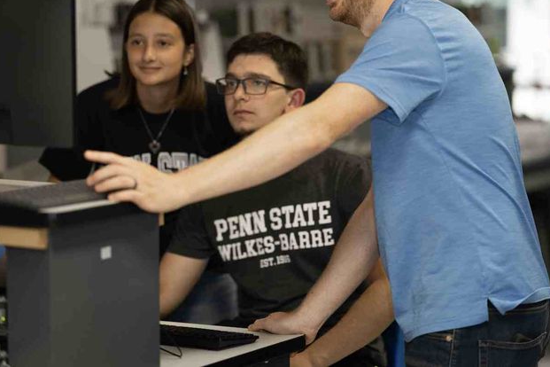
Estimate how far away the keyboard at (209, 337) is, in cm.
226.2
